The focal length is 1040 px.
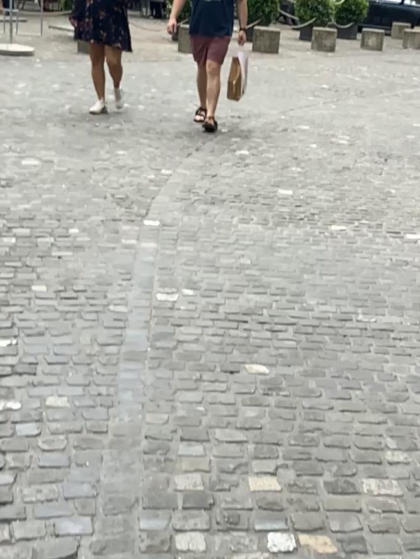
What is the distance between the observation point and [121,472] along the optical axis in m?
2.88

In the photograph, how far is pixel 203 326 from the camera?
416cm

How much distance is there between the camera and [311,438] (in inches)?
125

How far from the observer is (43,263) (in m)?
4.86

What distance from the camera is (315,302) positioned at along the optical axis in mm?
4568

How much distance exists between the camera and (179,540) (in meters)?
2.52

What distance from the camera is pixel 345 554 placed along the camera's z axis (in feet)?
8.14

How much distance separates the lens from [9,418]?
10.4 ft

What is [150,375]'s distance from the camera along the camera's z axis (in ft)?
11.8
